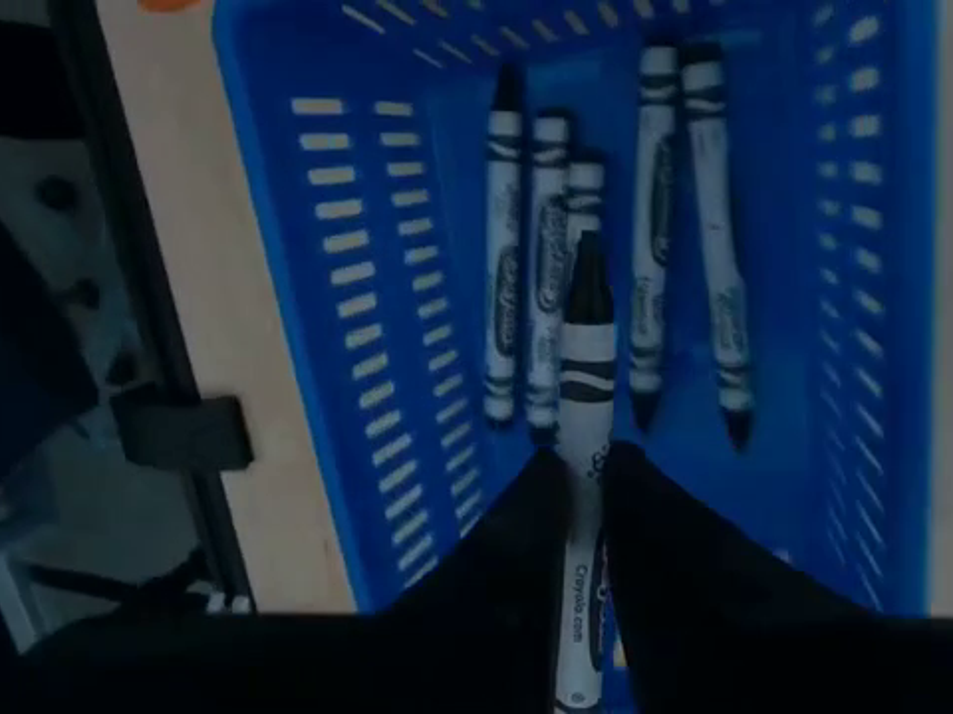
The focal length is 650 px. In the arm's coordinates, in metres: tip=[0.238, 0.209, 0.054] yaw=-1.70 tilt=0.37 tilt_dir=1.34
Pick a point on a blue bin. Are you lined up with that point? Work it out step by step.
Blue bin: pixel (362, 76)
Spot straight below the gripper: (647, 371)
Gap right in the image ≈ -0.064 m
Gap up in the image ≈ 0.066 m
Image right, in the arm's axes = (cos(yaw), sin(yaw)) = (cos(-1.70), sin(-1.70)) = (-0.129, -0.992)
Image up, in the arm's axes = (-sin(yaw), cos(yaw)) = (0.992, -0.129)
Move = gap right · image right + gap up · image up = -0.064 · (-0.129, -0.992) + 0.066 · (0.992, -0.129) = (0.074, 0.055) m
New position = tip + move = (0.238, 0.209) + (0.074, 0.055) = (0.312, 0.264) m
Length of the move = √(0.074² + 0.055²) = 0.092 m
Lined up (within 0.02 m)? 0.092 ≥ 0.02, so no
